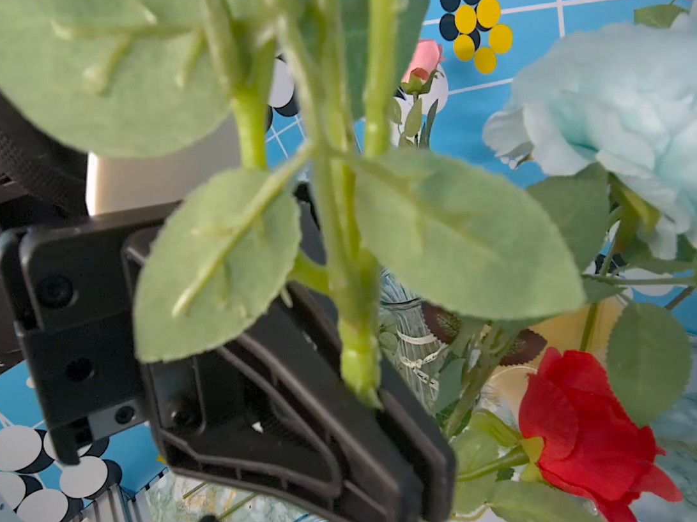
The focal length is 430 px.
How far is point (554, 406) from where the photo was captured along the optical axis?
0.735 feet

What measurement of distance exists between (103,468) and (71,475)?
0.053 m

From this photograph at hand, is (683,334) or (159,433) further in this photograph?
(683,334)

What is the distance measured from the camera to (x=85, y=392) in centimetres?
11.5

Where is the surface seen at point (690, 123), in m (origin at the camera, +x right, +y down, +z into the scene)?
(0.098, -0.037, 0.143)

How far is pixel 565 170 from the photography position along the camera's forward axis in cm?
15.2

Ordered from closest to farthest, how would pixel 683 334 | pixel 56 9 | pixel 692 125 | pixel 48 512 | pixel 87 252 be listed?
pixel 56 9, pixel 87 252, pixel 692 125, pixel 683 334, pixel 48 512

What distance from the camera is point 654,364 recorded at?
18.0cm

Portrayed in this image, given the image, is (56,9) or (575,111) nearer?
(56,9)

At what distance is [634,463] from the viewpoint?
0.686 feet

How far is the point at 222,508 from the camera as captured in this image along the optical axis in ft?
1.992

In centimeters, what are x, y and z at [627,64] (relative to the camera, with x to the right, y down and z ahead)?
(8.5, -5.6, 15.2)

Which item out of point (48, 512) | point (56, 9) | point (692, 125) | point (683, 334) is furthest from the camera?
point (48, 512)

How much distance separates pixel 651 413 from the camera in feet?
0.587

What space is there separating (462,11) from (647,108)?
53.0 cm

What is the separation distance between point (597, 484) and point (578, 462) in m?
0.012

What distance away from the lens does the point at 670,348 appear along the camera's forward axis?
18.0 centimetres

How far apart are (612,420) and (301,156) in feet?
0.686

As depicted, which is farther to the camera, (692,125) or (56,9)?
(692,125)

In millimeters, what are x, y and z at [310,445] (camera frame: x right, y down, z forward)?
(-9, 40, 96)

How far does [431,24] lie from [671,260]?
0.578 m

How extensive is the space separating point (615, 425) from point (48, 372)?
23.4 cm

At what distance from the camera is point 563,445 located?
0.219 m
